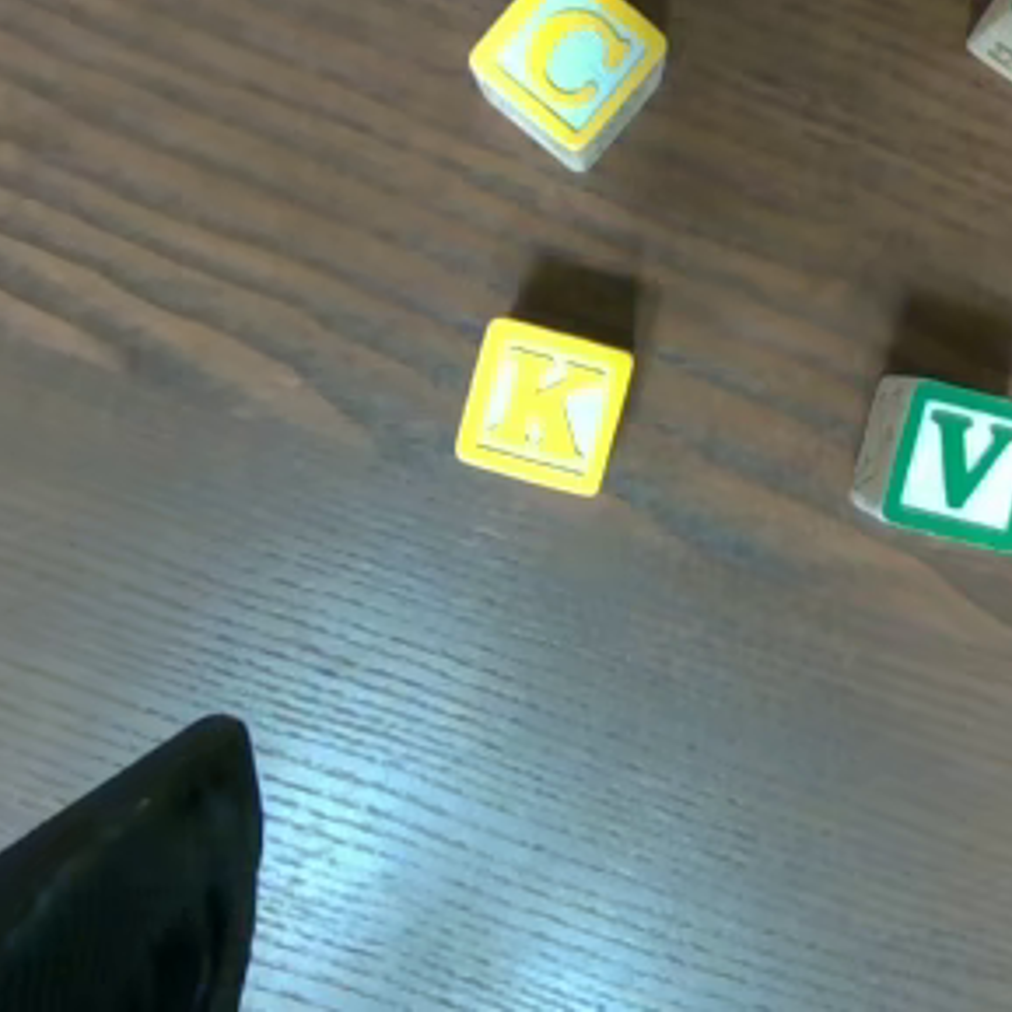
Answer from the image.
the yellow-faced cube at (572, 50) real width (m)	0.032
